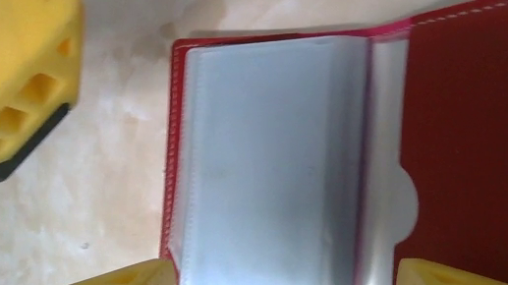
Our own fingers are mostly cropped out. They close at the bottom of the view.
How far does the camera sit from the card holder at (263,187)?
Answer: 12.8 cm
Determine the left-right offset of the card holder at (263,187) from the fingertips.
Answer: left: 0.7 cm
